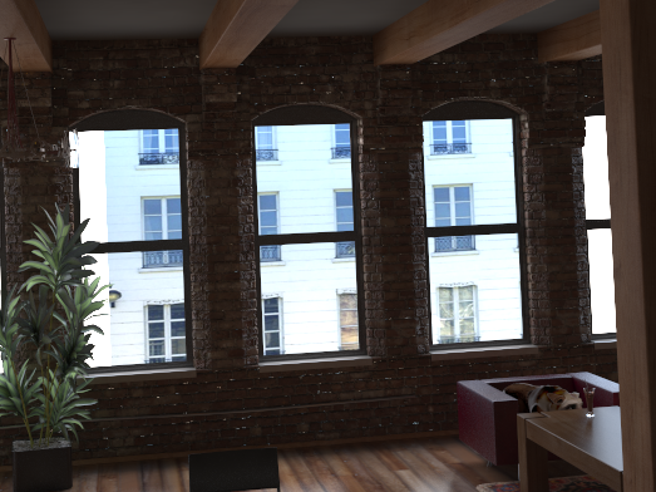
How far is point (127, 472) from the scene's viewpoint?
8737mm

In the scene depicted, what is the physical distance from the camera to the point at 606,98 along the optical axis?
4.92m

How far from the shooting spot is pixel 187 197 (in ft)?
30.3

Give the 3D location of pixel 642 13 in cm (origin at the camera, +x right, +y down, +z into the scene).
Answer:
(134, -99, 465)

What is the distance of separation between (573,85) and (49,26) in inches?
173

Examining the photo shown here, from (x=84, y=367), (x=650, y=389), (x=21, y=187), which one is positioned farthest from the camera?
(x=21, y=187)

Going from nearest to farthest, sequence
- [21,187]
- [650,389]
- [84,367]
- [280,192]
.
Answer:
[650,389] < [84,367] < [21,187] < [280,192]

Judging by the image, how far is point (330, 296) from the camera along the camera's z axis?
952 cm

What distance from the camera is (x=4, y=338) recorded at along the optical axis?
8.32 meters

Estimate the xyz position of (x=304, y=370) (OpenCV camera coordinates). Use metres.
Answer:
(-0.20, 1.02, 9.34)

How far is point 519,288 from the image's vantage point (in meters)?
9.83

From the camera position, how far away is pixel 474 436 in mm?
8341

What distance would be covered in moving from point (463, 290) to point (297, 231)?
5.06ft

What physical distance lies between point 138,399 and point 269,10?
4117 mm

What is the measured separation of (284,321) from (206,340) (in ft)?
2.28

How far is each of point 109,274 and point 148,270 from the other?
0.32m

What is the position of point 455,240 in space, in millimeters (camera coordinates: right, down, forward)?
(1111, -54, 9709)

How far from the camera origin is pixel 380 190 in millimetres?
9384

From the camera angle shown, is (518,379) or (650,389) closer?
(650,389)

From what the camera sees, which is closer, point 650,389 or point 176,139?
point 650,389

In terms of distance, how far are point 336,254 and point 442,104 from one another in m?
1.56

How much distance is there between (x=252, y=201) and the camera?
935 centimetres
